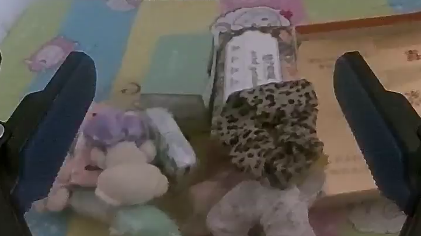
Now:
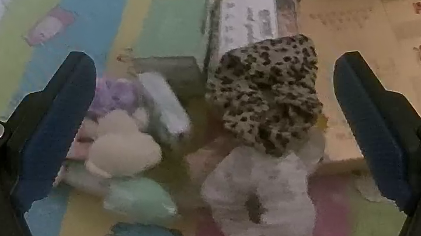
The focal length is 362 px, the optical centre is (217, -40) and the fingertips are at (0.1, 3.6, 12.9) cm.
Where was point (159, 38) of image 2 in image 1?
[164, 75]
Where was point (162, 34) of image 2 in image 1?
[167, 71]
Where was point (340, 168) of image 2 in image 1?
[336, 202]
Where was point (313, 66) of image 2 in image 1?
[314, 108]
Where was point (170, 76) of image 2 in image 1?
[176, 112]
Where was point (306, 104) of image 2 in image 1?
[308, 143]
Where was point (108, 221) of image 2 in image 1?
out of view
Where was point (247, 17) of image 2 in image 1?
[252, 60]
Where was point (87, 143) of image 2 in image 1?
[96, 171]
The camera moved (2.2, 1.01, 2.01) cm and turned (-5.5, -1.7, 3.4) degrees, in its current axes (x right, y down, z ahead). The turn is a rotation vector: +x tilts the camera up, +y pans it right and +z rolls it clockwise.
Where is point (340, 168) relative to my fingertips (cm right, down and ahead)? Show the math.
Same point in image 1: (336, 202)
Lens distortion: too large to triangulate
Depth by eye: about 24.3 cm
Right of the camera: about 9.9 cm
Down from the camera: about 16.8 cm
Offset = (right, down, depth) - fingertips = (9.9, 16.8, 24.3) - (0.1, 3.6, 12.9) = (9.8, 13.2, 11.4) cm
Between the fingers? no
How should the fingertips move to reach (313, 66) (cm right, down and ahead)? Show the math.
Same point in image 1: (314, 108)
Lens distortion: too large to triangulate
Depth by eye: about 26.6 cm
Right of the camera: about 7.5 cm
Down from the camera: about 8.3 cm
Offset = (right, down, depth) - fingertips = (7.5, 8.3, 26.6) - (0.1, 3.6, 12.9) = (7.4, 4.7, 13.7) cm
Between the fingers? no
